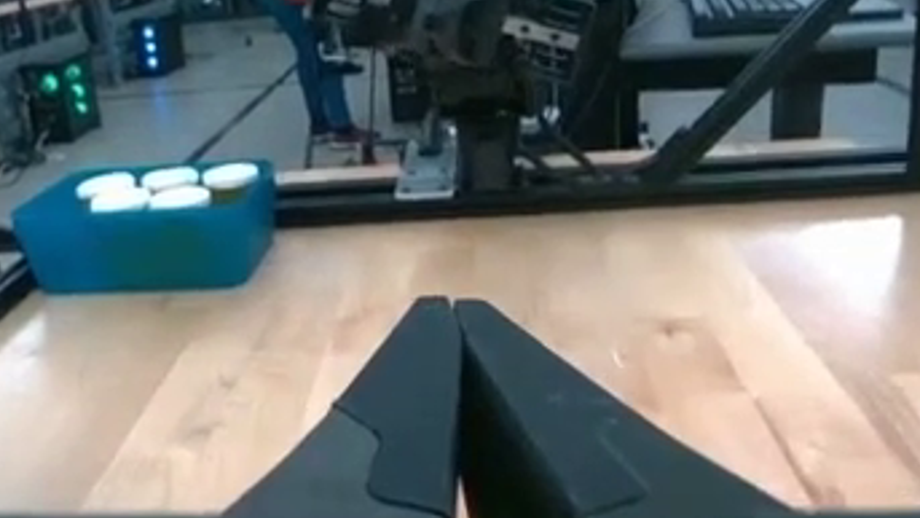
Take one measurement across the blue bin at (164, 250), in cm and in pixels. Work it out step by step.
True size ≈ 19.1 cm
Edges: (17, 233), (272, 224)
Size in pixels = √((272 − 17)² + (233 − 224)²) = 255 px
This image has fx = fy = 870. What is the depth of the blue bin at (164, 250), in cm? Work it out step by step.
Depth = focal length × true size / size in pixels = 870 × 19.1 / 255 = 65.2 cm
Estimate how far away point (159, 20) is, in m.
4.553
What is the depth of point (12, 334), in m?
0.604
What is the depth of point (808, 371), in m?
0.462
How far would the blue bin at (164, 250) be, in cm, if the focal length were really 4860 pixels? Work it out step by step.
Depth = focal length × true size / size in pixels = 4860 × 19.1 / 255 = 364.0 cm
